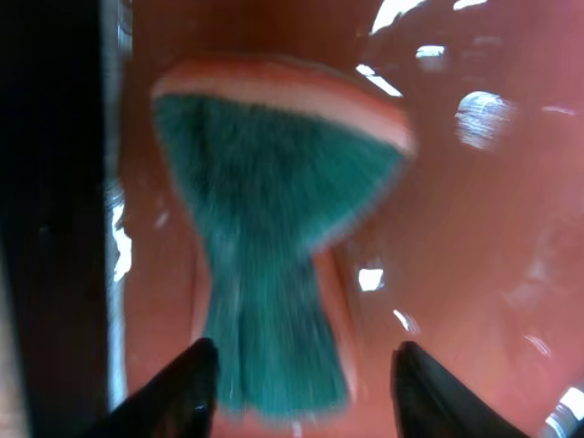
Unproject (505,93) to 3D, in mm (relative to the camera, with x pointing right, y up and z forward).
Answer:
(52, 31, 94)

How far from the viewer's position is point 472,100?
95 mm

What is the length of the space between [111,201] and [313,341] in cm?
6.9

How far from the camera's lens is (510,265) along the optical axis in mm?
117

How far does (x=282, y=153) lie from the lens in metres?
0.091

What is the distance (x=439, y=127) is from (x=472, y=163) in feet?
0.046

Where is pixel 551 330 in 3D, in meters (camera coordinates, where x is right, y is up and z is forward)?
(0.087, -0.037, 0.127)

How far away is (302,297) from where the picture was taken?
0.105 metres

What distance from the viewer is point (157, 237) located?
4.64 inches

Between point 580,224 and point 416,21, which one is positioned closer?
point 416,21

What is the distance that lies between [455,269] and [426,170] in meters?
0.035

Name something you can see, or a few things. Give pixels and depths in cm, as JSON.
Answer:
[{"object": "teal sponge", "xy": [269, 243], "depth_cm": 9.9}]

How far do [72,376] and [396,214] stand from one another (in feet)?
0.433

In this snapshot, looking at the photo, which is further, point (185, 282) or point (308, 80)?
point (185, 282)

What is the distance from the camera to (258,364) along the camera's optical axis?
0.353 feet

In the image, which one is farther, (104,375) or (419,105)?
(104,375)

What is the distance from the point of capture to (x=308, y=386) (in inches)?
4.33

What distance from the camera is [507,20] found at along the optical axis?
8.6 centimetres
